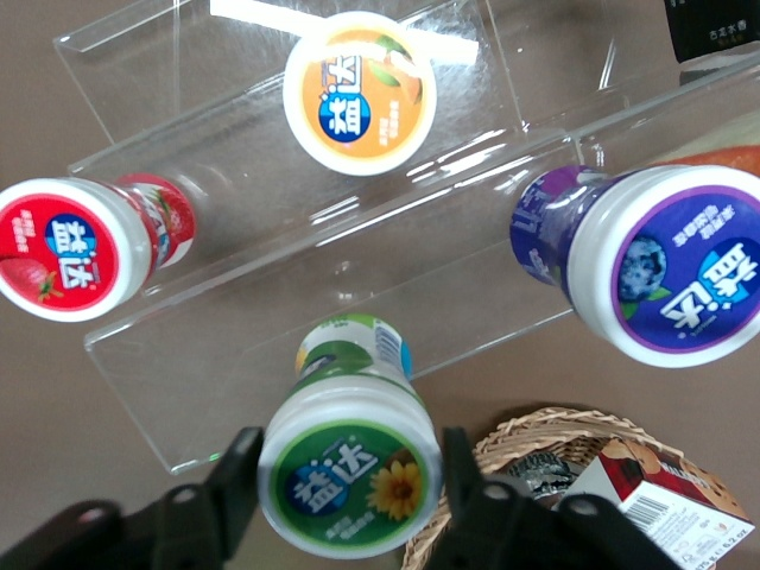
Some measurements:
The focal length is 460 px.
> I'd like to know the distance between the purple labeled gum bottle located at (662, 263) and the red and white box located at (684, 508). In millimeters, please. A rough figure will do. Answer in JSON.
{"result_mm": 232}
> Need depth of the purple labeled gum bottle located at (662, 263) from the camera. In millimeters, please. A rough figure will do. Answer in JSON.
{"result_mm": 117}
